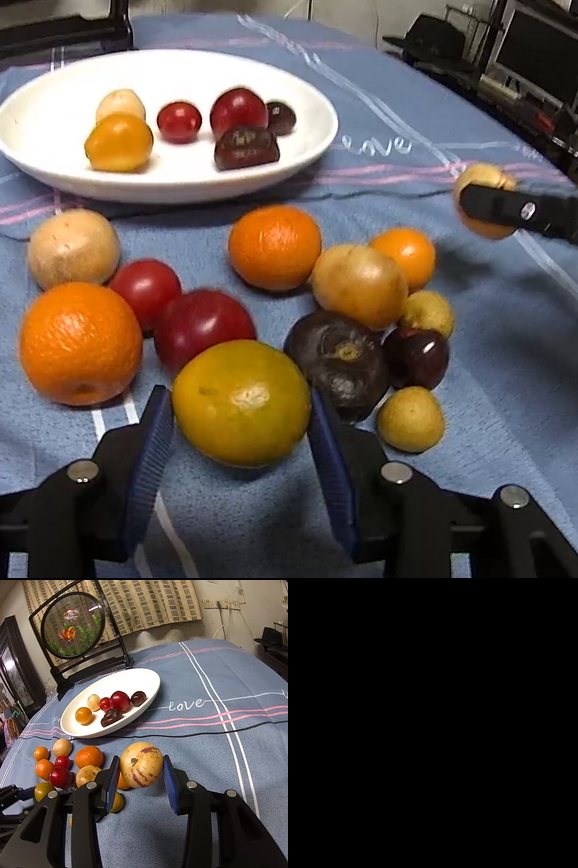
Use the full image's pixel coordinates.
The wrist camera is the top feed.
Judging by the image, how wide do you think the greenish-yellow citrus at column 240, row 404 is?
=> 0.041 m.
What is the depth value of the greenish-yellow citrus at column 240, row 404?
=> 0.111 m.
